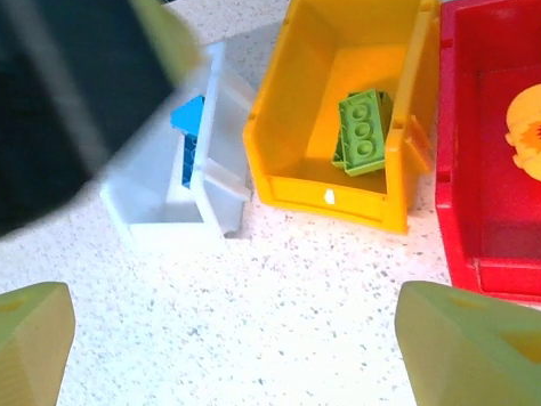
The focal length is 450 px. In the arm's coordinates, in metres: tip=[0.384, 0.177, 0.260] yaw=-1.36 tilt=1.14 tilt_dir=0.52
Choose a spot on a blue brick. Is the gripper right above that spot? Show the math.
Blue brick: at (186, 120)
Going straight down, the gripper lands at: (466, 382)
Gap right in the picture ≈ -0.171 m
Gap up in the picture ≈ 0.224 m
Picture right, in the arm's axes = (cos(yaw), sin(yaw)) = (cos(-1.36), sin(-1.36)) = (0.209, -0.978)
Picture up, in the arm's axes = (-sin(yaw), cos(yaw)) = (0.978, 0.209)
Move = gap right · picture right + gap up · picture up = -0.171 · (0.209, -0.978) + 0.224 · (0.978, 0.209) = (0.183, 0.214) m
Target = tip + move = (0.384, 0.177) + (0.183, 0.214) = (0.567, 0.391) m
Distance to move = √(0.183² + 0.214²) = 0.282 m
Lined up (within 0.02 m)? 0.282 ≥ 0.02, so no
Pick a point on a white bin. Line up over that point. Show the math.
White bin: at (145, 201)
Going straight down, the gripper lands at: (466, 382)
Gap right in the picture ≈ -0.245 m
Gap up in the picture ≈ 0.172 m
Picture right, in the arm's axes = (cos(yaw), sin(yaw)) = (cos(-1.36), sin(-1.36)) = (0.209, -0.978)
Picture up, in the arm's axes = (-sin(yaw), cos(yaw)) = (0.978, 0.209)
Move = gap right · picture right + gap up · picture up = -0.245 · (0.209, -0.978) + 0.172 · (0.978, 0.209) = (0.117, 0.276) m
Target = tip + move = (0.384, 0.177) + (0.117, 0.276) = (0.501, 0.453) m
Distance to move = √(0.117² + 0.276²) = 0.300 m
Lined up to begin with (within 0.02 m)? 0.300 ≥ 0.02, so no
